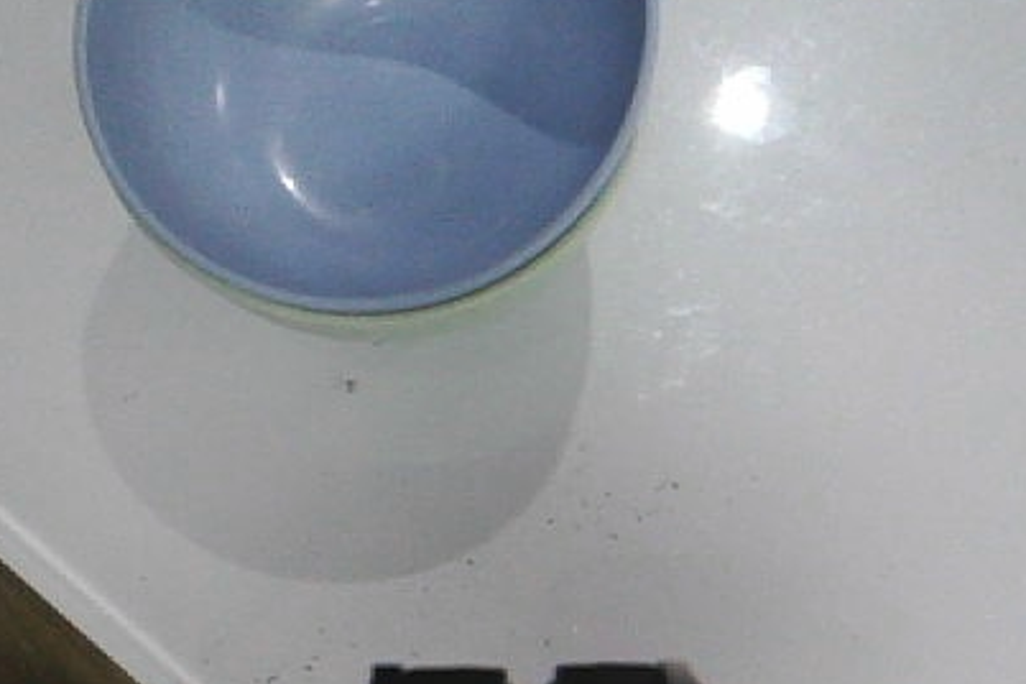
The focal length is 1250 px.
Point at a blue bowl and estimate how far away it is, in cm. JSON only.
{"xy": [366, 54], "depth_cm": 35.2}
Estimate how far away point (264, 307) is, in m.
0.29
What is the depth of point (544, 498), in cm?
33.0
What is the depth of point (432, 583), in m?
0.32
